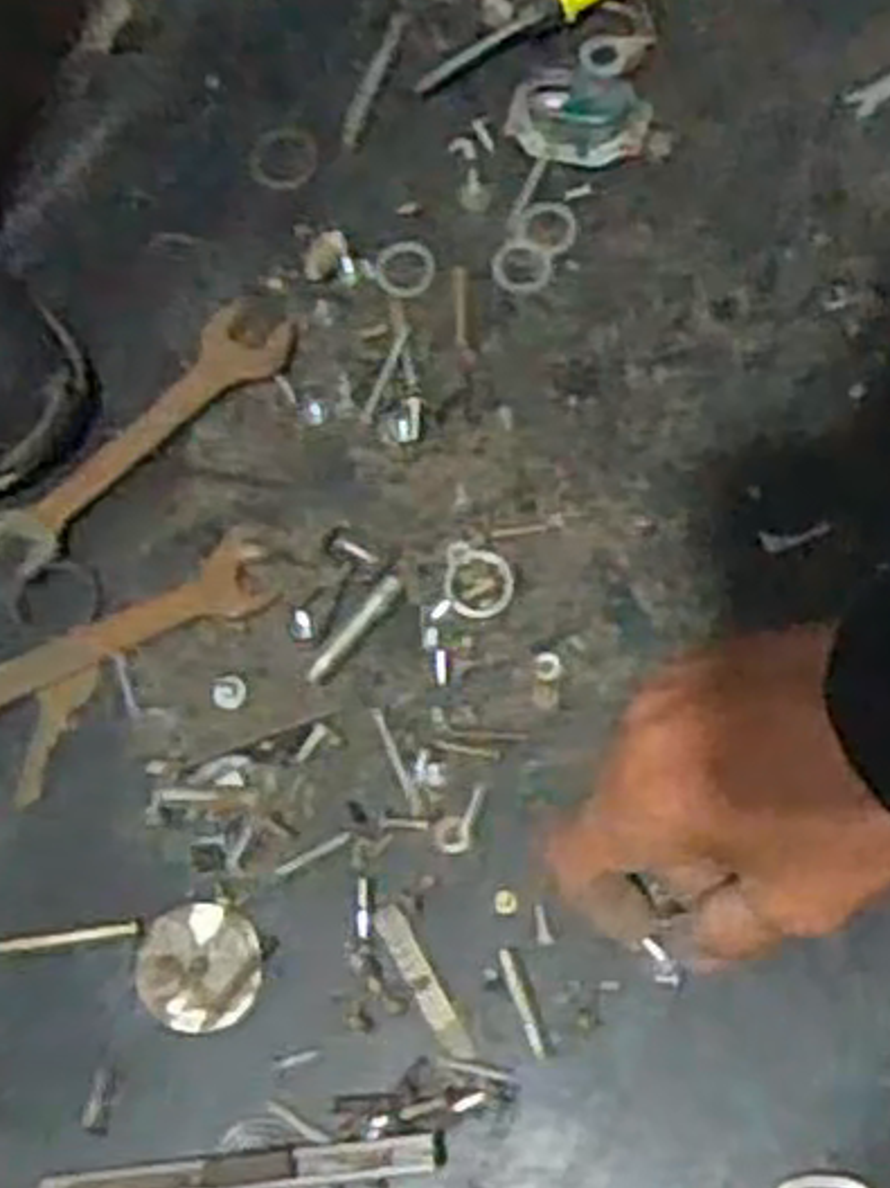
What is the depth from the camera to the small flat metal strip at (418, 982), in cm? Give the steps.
Edge pixels: (380, 906), (466, 1060)
Physical size parallel to the image plane ≈ 5.4 cm
Size in pixels = √((466 − 380)² + (1060 − 906)²) = 176 px
Focal length ≈ 1630 px
Depth = focal length × physical size / size in pixels = 1630 × 5.4 / 176 = 50.0 cm
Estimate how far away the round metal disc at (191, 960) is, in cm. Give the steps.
Edge pixels: (198, 901), (198, 1036)
Physical size parallel to the image plane ≈ 4.2 cm
Size in pixels = 1036 − 901 = 135 px
Depth = focal length × physical size / size in pixels = 1630 × 4.2 / 135 = 50.7 cm
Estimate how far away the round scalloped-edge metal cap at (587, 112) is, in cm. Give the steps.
Edge pixels: (506, 119), (652, 119)
Physical size parallel to the image plane ≈ 5.4 cm
Size in pixels = 652 − 506 = 146 px
Depth = focal length × physical size / size in pixels = 1630 × 5.4 / 146 = 60.3 cm
